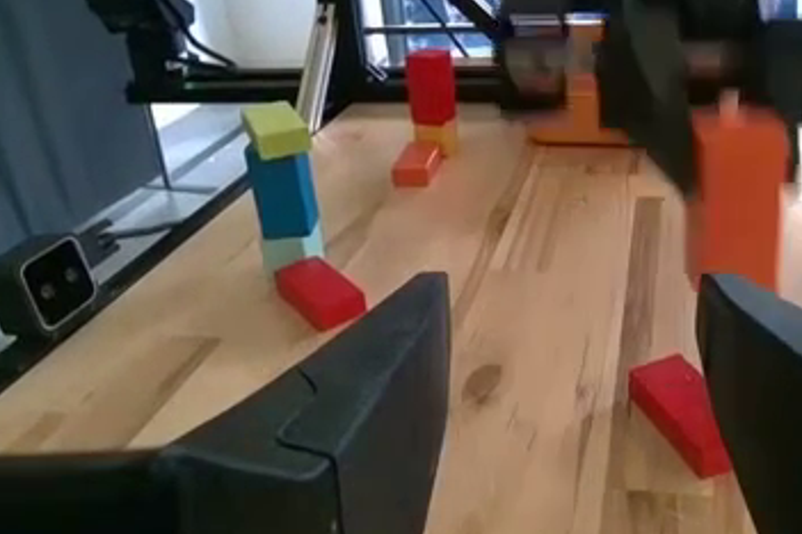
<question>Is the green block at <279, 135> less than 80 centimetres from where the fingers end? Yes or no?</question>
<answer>Yes.</answer>
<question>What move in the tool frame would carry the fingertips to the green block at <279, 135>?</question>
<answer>Left 14.4 centimetres, down 7.1 centimetres and forward 30.4 centimetres.</answer>
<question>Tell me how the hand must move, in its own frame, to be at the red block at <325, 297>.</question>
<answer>Left 12.0 centimetres, down 15.9 centimetres and forward 27.7 centimetres.</answer>
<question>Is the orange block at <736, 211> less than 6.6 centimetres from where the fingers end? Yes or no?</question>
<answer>No.</answer>
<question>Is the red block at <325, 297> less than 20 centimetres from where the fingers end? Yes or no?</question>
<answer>No.</answer>
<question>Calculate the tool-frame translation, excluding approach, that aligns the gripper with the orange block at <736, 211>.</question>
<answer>Right 6.5 centimetres and down 4.6 centimetres.</answer>
